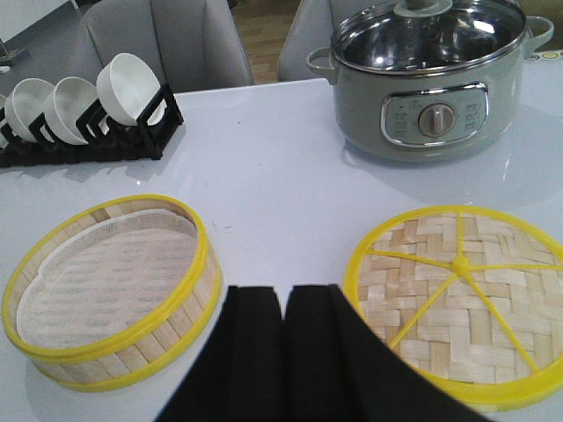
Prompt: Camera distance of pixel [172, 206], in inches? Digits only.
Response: 20.8

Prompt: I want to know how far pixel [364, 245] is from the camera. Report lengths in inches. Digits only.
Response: 18.6

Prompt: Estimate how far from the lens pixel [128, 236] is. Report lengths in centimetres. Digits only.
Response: 54.5

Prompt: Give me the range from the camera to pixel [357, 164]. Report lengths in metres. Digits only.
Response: 0.611

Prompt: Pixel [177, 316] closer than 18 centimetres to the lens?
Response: Nope.

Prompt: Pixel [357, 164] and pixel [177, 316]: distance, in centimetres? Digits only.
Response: 32.7

